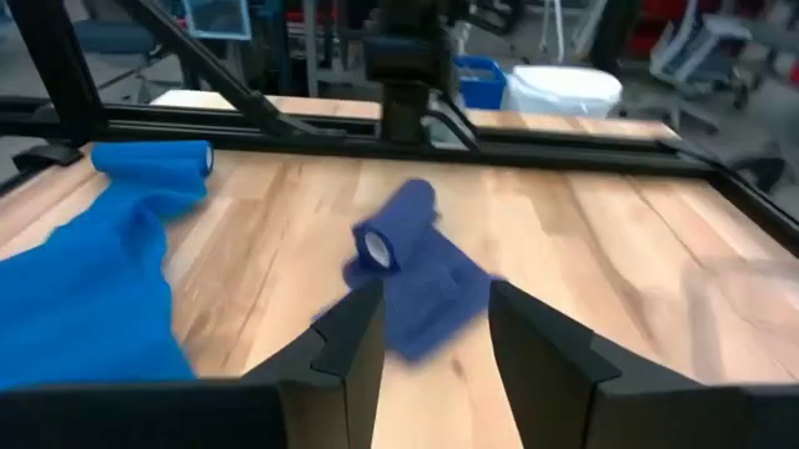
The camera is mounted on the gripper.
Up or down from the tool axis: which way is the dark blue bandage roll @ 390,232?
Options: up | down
down
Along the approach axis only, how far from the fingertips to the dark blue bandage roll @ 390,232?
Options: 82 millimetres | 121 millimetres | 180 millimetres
180 millimetres
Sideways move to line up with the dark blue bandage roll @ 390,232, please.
19 millimetres to the left
